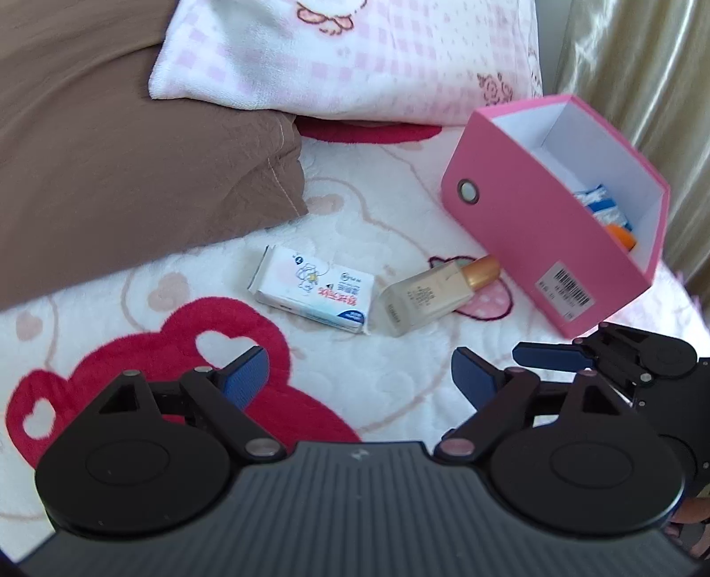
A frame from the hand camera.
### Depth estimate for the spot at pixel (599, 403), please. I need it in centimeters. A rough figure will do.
7

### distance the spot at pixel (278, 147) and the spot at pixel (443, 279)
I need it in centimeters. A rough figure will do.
16

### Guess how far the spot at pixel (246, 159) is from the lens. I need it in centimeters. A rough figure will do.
23

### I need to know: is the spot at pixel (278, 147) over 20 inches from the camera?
no

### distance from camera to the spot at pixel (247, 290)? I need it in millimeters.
232

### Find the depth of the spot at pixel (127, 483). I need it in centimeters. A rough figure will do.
4

